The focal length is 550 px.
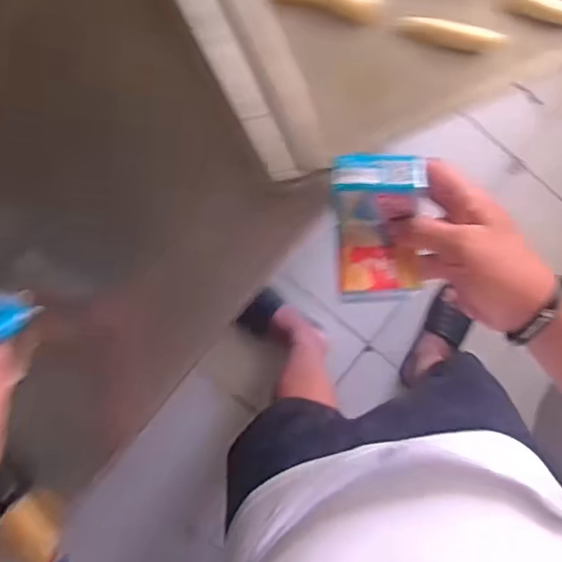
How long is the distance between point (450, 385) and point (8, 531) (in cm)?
50.1

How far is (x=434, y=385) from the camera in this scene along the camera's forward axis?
746 millimetres

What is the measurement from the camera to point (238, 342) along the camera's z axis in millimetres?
1243

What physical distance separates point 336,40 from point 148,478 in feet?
3.032

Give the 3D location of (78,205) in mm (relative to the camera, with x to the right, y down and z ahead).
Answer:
(-217, -91, 634)

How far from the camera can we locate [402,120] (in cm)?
54.8

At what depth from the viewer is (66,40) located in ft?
1.947

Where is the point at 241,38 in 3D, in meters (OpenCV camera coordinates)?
(-0.036, -0.226, 0.480)

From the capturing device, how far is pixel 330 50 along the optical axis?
21.05 inches

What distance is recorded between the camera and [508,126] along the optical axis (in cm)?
138.8

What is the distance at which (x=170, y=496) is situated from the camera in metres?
1.176

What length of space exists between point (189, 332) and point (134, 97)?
0.888 ft

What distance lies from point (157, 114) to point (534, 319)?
1.548 feet

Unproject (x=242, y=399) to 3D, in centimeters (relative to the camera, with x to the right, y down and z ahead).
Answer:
(-6.9, 23.1, 124.5)

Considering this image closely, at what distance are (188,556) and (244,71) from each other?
0.975m

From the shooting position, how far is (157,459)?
117.7cm

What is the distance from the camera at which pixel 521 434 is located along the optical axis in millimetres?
710
